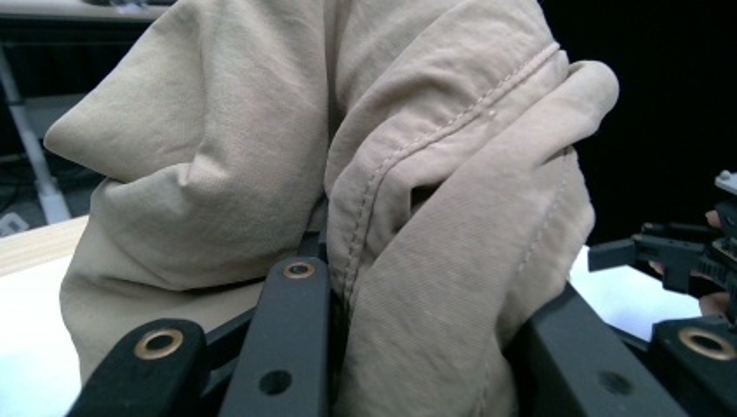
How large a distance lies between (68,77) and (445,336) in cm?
188.0

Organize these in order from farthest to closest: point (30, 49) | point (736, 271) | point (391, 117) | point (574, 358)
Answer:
point (30, 49) > point (736, 271) > point (391, 117) > point (574, 358)

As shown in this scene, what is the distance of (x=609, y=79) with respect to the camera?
77 mm

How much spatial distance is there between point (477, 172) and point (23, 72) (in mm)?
1791

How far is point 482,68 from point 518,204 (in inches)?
1.13

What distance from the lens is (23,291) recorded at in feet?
1.104

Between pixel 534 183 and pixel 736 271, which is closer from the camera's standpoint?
pixel 534 183

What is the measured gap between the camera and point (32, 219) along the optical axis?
4.325 feet

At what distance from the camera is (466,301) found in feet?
0.200

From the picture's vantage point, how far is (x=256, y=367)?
5.4 centimetres

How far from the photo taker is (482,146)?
7.2 cm

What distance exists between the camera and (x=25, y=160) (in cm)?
160.9

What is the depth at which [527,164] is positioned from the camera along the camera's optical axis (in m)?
0.065

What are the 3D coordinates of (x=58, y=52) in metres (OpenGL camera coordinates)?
(-1.155, 0.581, -1.394)

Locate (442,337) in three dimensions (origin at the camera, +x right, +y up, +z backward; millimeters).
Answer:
(12, -21, -61)

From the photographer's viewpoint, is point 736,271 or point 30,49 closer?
point 736,271

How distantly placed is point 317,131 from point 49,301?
14.29 inches

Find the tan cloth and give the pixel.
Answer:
[365, 174]
